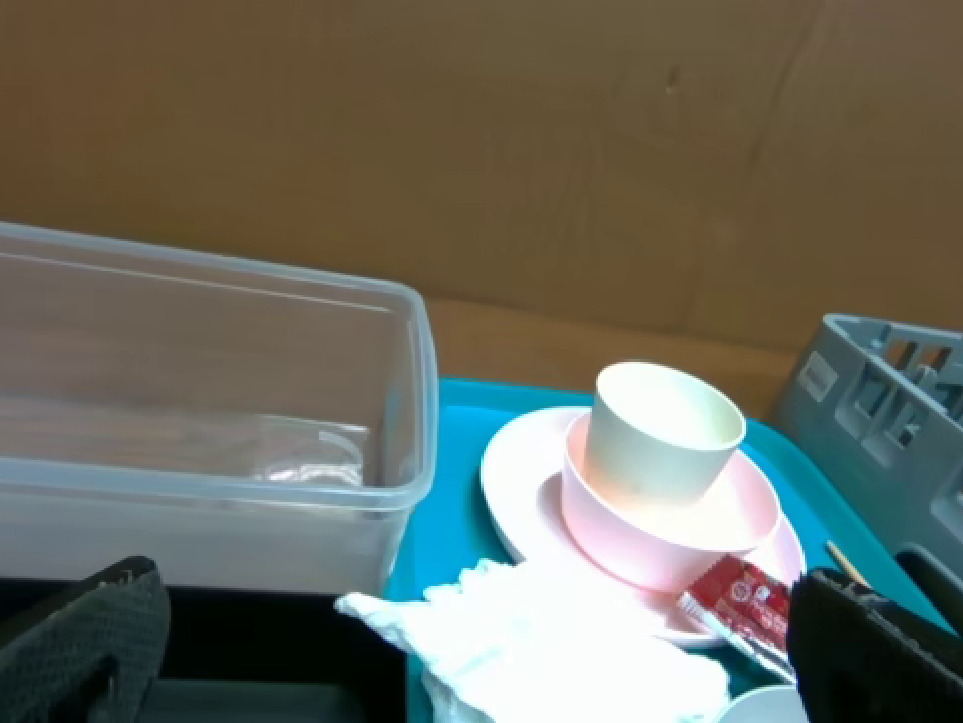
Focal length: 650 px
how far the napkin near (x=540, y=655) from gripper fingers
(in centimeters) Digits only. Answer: 16.8
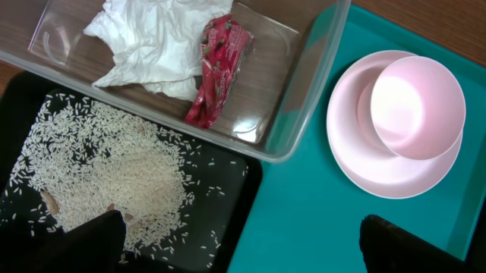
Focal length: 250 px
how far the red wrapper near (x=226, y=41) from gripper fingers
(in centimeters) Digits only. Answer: 21.5
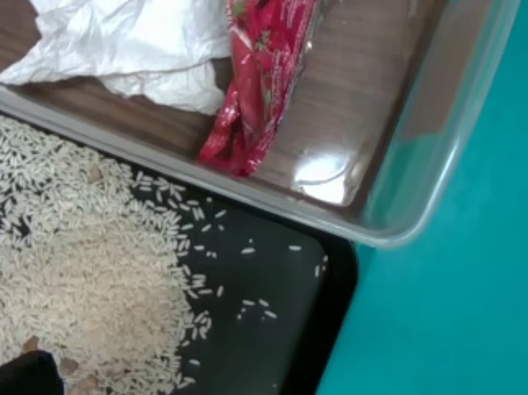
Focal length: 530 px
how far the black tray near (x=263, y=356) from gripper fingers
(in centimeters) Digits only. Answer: 21.4
